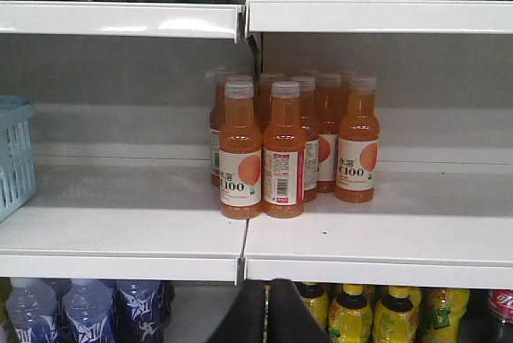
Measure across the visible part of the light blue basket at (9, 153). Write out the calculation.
Actual span: about 18.2 cm
Endpoints: (9, 97), (9, 214)
Span in the image = 214 - 97 = 117 px
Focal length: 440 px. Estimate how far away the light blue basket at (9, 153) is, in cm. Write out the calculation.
Distance from the camera = focal length * actual span / span in the image = 440 * 18.2 / 117 = 68.4 cm
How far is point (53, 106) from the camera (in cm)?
84.5
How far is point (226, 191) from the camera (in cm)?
65.5
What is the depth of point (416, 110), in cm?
82.6
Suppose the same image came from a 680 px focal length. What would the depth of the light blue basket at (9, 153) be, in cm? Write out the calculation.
Distance from the camera = focal length * actual span / span in the image = 680 * 18.2 / 117 = 105.8 cm
